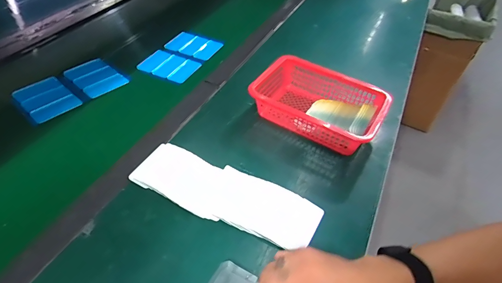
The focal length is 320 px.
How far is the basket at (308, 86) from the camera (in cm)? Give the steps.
Edges: (256, 78), (377, 133)
True size ≈ 24.2 cm
Size in pixels = √((377 - 256)² + (133 - 78)²) = 133 px
Depth = focal length × true size / size in pixels = 320 × 24.2 / 133 = 58.2 cm
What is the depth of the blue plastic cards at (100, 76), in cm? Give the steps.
Edges: (63, 73), (129, 81)
True size ≈ 13.6 cm
Size in pixels = √((129 - 63)² + (81 - 73)²) = 66 px
Depth = focal length × true size / size in pixels = 320 × 13.6 / 66 = 65.9 cm
